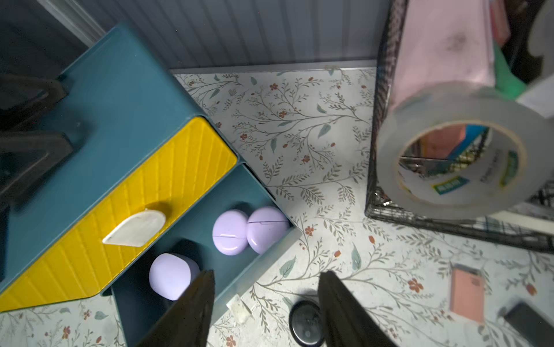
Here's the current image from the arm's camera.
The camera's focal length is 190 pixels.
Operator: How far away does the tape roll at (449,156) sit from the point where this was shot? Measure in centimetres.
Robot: ~22.7 cm
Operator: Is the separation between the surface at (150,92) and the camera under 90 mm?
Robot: no
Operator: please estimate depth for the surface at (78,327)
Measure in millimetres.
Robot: ~346 mm
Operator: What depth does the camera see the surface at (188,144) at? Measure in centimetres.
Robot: ~14.2 cm
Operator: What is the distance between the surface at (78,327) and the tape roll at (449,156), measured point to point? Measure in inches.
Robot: ~24.7 in
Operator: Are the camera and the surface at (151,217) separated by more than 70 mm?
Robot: yes
